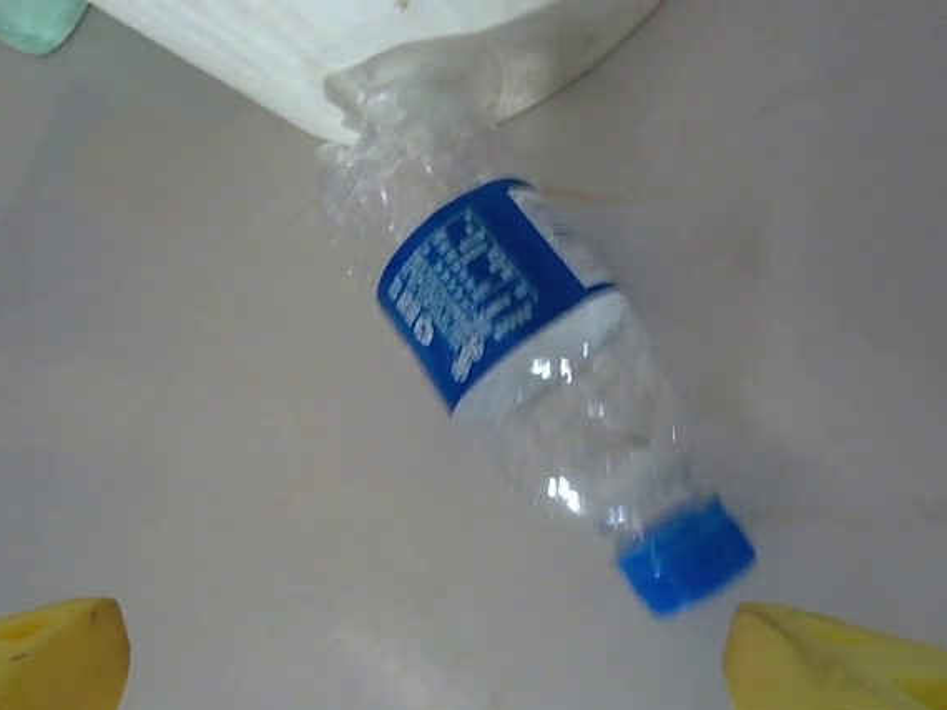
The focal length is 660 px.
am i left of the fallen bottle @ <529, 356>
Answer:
Yes.
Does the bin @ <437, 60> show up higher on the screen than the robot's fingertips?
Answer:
Yes.
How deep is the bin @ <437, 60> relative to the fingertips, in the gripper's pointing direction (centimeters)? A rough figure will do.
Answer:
14 cm.
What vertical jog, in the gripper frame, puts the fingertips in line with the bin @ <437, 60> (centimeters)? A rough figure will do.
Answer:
Up by 8 cm.
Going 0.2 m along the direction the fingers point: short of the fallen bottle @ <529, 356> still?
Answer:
No.
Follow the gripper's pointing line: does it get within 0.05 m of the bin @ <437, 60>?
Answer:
No.
